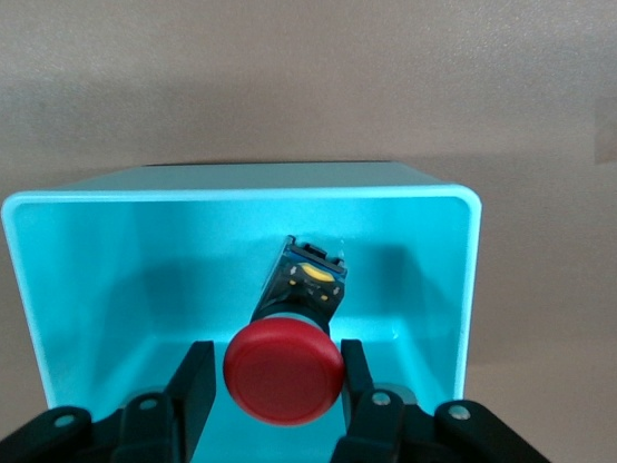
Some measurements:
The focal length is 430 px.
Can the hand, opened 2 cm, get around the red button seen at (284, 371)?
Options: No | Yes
No
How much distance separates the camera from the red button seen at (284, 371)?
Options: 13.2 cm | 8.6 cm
13.2 cm
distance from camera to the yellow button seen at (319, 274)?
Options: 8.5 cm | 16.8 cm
16.8 cm
